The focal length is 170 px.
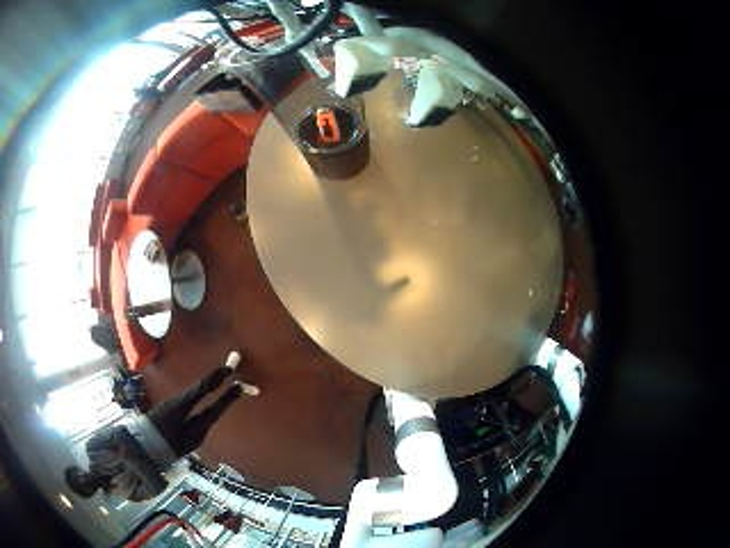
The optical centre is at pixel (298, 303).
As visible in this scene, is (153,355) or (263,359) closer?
(263,359)

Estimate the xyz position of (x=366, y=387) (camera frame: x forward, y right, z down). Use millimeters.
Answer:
(1122, 514, 608)

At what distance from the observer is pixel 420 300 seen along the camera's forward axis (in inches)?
10.13

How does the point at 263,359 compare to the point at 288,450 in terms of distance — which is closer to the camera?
the point at 263,359

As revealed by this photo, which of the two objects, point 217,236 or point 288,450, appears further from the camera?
point 288,450

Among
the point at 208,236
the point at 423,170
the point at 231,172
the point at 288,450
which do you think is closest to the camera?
the point at 423,170

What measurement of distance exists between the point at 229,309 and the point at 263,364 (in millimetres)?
554

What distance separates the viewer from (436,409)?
0.335 meters

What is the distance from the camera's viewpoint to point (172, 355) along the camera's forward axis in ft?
6.461

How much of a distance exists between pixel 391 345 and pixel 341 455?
5.921 feet

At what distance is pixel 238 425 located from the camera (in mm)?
1757

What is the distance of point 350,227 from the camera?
0.912 ft

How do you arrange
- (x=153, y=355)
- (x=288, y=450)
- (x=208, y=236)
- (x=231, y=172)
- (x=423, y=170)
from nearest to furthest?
1. (x=423, y=170)
2. (x=231, y=172)
3. (x=208, y=236)
4. (x=288, y=450)
5. (x=153, y=355)

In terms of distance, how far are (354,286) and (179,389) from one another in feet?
9.731

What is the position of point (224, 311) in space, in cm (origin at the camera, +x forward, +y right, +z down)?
(143.4, -62.7, 6.6)

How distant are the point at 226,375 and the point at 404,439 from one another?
137.6 cm

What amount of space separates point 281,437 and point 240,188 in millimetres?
2390

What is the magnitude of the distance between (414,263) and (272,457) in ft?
8.359

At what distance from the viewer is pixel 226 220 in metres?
1.252

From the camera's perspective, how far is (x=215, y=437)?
2.092 meters

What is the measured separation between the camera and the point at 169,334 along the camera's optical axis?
188.2 centimetres

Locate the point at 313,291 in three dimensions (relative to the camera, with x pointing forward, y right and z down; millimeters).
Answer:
(324, 34, -25)

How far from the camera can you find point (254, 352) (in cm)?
140.6
